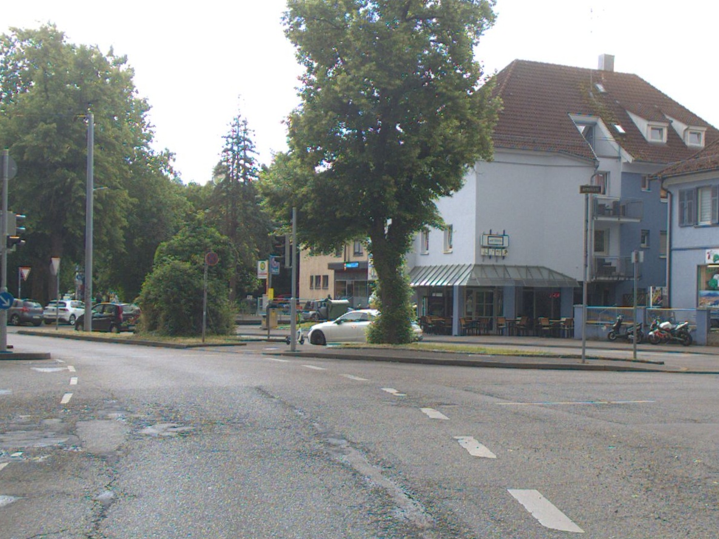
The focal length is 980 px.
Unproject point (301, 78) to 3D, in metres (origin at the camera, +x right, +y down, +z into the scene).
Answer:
(-1.75, -5.53, 30.02)

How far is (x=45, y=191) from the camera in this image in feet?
204

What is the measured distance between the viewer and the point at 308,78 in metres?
29.9

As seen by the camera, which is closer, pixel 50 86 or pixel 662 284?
pixel 662 284

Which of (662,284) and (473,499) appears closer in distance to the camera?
(473,499)

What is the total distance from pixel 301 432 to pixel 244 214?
63.2 meters

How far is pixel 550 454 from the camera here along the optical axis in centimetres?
974

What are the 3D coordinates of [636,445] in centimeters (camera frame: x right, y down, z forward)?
(302, 183, 1058)

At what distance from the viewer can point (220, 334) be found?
1456 inches

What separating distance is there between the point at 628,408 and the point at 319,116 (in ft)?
50.0

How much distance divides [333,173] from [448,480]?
876 inches

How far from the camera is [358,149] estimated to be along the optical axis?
29634mm

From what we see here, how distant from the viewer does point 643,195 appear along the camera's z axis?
51.7 meters

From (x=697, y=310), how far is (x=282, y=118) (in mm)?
20481

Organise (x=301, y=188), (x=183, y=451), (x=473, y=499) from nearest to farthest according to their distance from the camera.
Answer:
(x=473, y=499) < (x=183, y=451) < (x=301, y=188)

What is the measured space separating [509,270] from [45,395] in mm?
34853

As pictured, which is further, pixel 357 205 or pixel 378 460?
pixel 357 205

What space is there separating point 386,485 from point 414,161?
21.1m

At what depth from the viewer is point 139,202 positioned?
80.7 metres

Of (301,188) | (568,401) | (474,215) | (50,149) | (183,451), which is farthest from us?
(50,149)

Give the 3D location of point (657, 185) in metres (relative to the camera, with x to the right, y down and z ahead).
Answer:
(15.93, -4.30, 52.02)

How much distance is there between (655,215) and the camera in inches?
2048

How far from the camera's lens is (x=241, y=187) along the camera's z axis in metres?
73.9
